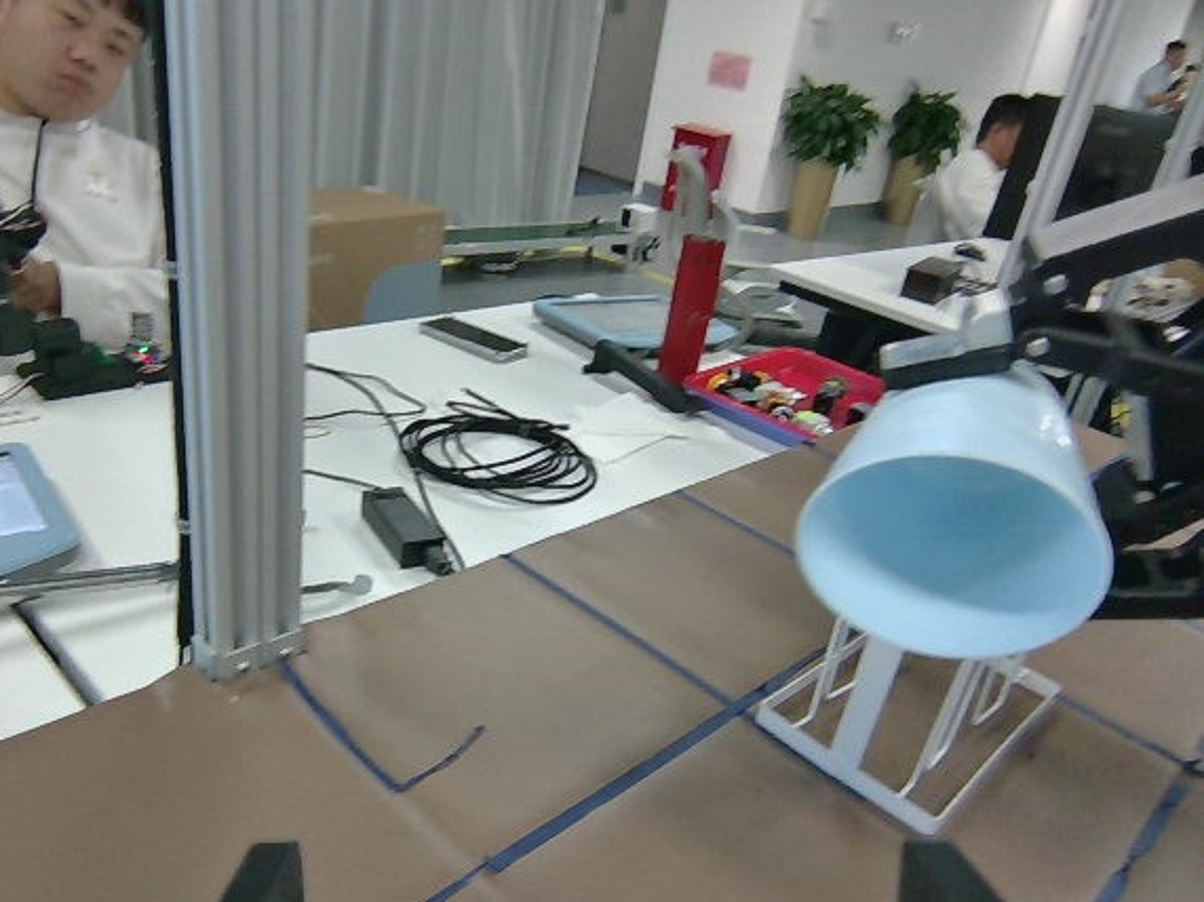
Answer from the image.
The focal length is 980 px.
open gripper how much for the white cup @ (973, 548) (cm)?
10.8 cm

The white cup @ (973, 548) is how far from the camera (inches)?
15.2 in

